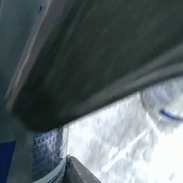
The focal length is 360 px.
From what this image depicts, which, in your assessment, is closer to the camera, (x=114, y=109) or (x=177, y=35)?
(x=177, y=35)

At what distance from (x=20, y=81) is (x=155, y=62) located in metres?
0.027

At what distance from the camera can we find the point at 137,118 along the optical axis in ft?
1.184

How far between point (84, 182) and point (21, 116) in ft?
0.141

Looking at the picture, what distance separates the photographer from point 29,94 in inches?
2.85

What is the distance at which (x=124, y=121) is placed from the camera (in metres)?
0.353

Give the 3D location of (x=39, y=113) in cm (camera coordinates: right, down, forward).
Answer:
(-1.1, 0.5, 7.5)

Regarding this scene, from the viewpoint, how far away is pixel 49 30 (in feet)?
0.221

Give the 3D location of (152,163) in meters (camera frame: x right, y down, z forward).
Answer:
(0.052, 0.065, 0.337)

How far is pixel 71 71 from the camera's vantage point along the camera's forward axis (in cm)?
7.1

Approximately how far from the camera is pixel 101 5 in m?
0.064

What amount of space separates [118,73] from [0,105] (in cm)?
3.4

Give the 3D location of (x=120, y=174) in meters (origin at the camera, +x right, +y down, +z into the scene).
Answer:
(0.024, 0.071, 0.318)

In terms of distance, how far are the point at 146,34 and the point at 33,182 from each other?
6.2cm

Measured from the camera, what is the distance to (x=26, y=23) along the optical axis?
82 millimetres

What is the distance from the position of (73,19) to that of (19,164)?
0.055 metres

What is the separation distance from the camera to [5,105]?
0.092m

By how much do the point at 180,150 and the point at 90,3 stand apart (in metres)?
0.314

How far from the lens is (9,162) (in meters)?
0.102
